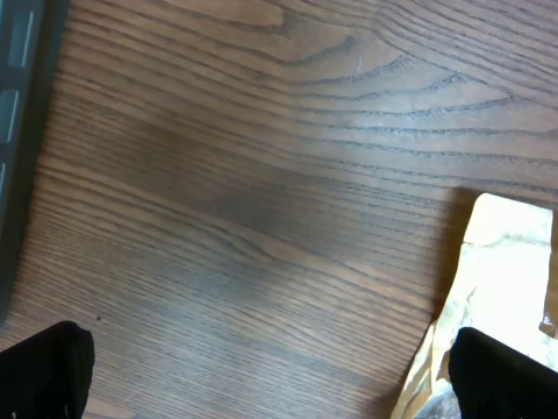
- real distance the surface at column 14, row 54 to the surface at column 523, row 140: 266 millimeters
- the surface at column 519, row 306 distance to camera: 218 millimeters
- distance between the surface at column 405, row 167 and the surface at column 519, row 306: 103 millimeters
